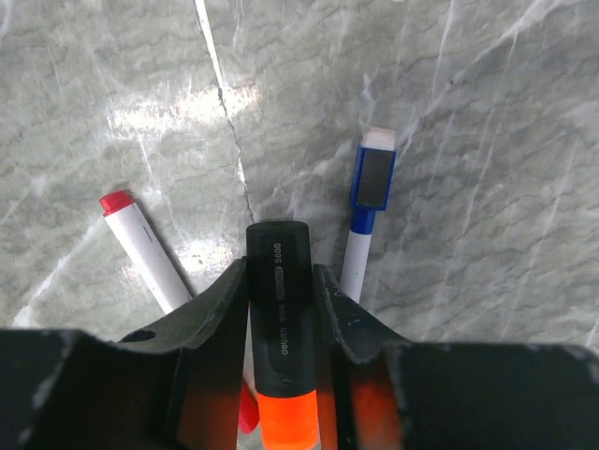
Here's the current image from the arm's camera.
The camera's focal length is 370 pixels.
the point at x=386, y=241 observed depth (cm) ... 15.4
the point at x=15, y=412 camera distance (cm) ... 3.0
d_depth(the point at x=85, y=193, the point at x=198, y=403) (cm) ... 7.9
